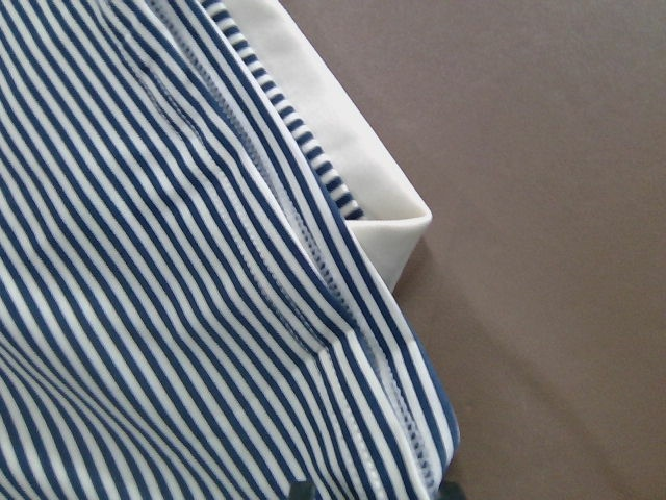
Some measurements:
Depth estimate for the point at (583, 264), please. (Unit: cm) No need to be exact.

Approx. 18 centimetres

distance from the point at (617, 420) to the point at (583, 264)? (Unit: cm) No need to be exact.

Approx. 6 centimetres

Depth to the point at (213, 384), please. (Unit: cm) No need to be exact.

Approx. 16 centimetres

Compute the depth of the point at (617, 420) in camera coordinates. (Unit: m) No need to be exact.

Approx. 0.17 metres

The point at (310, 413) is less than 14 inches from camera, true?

Yes

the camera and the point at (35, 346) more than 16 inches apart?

No

